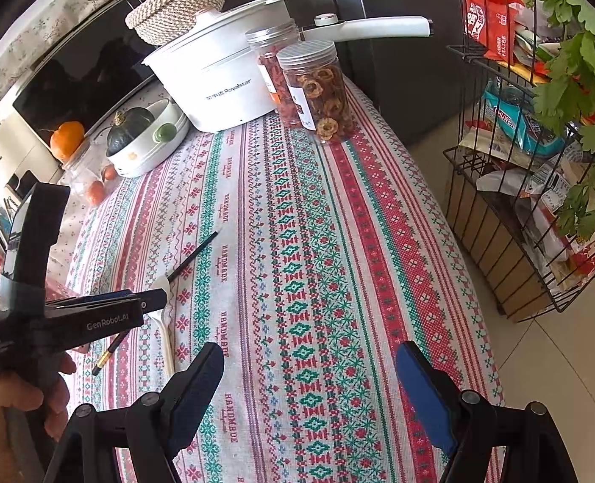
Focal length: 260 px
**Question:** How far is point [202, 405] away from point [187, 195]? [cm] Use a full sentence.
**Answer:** Going straight from point [202, 405] to point [187, 195] covers 29.0cm.

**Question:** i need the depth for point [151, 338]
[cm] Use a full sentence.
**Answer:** The range from the camera to point [151, 338] is 22.5cm.

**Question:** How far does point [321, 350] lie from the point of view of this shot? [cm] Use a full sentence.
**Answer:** Relative to the camera, point [321, 350] sits at a depth of 17.3cm.

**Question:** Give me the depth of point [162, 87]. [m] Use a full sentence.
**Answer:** Along the camera's viewing axis, point [162, 87] is 0.506m out.

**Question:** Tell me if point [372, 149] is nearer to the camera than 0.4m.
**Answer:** yes

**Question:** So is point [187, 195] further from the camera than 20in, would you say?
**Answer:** no

